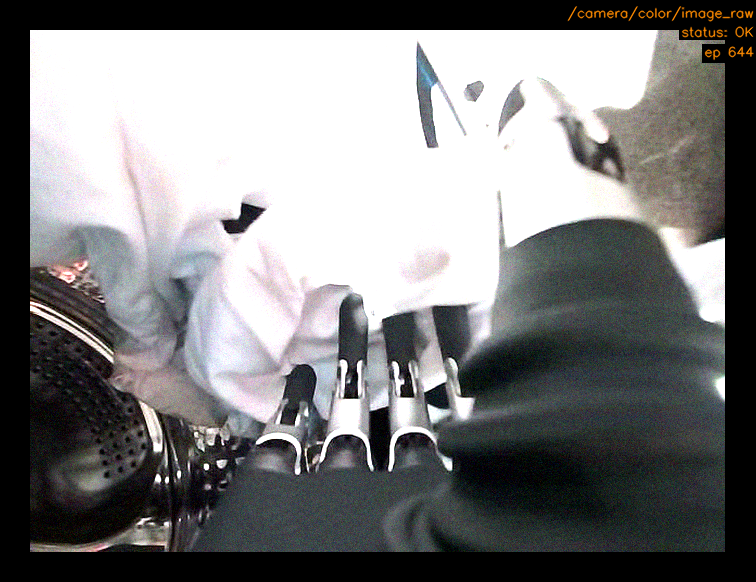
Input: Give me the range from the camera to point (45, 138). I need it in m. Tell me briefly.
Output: 0.110 m.
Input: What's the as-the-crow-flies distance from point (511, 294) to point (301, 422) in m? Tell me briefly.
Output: Just about 0.095 m.
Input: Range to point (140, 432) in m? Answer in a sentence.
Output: Its depth is about 0.465 m.
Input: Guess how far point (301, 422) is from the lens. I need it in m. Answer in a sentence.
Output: Its depth is about 0.124 m.
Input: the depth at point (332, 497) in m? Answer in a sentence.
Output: It's about 0.067 m away.
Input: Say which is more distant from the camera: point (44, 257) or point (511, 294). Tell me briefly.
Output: Point (44, 257), I'd say.
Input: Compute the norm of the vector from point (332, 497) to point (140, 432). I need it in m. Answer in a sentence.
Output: It's about 0.546 m.
